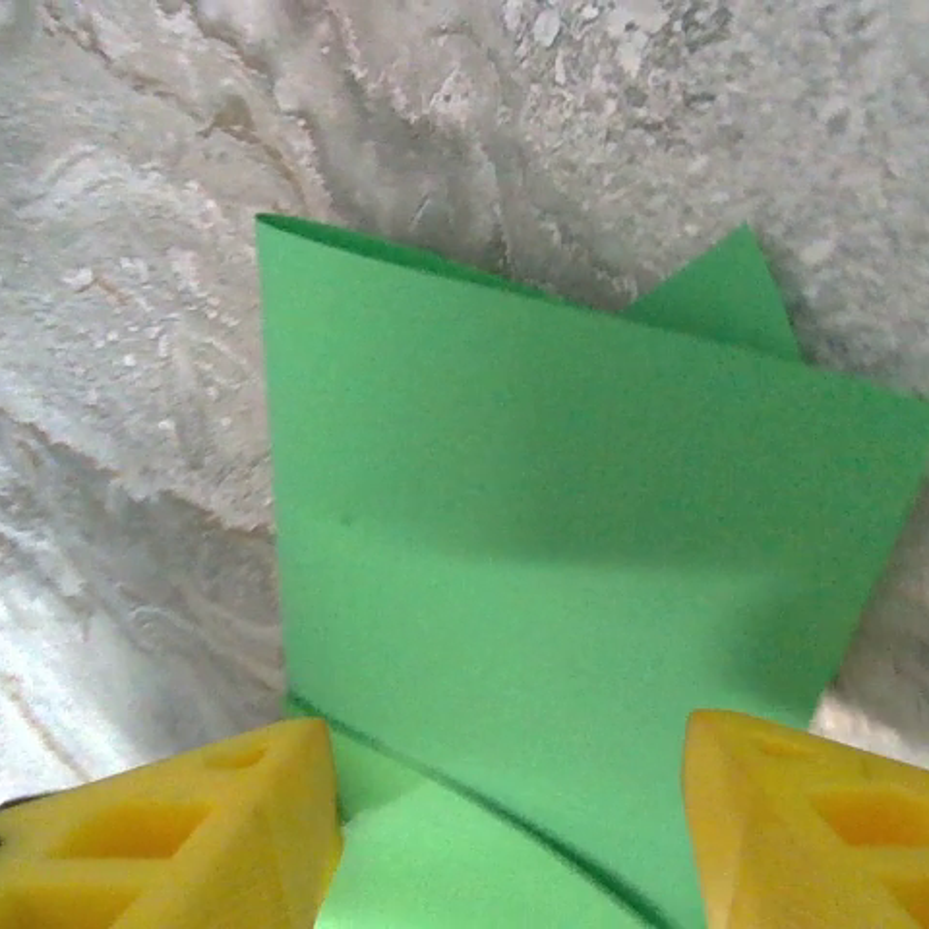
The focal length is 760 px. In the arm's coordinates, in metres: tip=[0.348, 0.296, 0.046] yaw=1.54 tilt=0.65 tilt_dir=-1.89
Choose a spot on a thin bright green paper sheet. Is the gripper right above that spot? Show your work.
Thin bright green paper sheet: pixel (573, 527)
Spot straight below the gripper: (616, 657)
Gap right in the image: about -0.007 m
Gap up in the image: about 0.020 m
Image right, in the arm's axes = (cos(yaw), sin(yaw)) = (cos(1.54), sin(1.54)) = (0.031, 1.000)
Image up, in the arm's axes = (-sin(yaw), cos(yaw)) = (-1.000, 0.031)
Move = gap right * image right + gap up * image up = -0.007 * (0.031, 1.000) + 0.020 * (-1.000, 0.031) = (-0.020, -0.006) m
Target = tip + move = (0.348, 0.296) + (-0.020, -0.006) = (0.328, 0.290) m
Length of the move = sqrt((-0.020)^2 + (-0.006)^2) = 0.021 m
Lined up (within 0.02 m)? 0.021 >= 0.02, so no
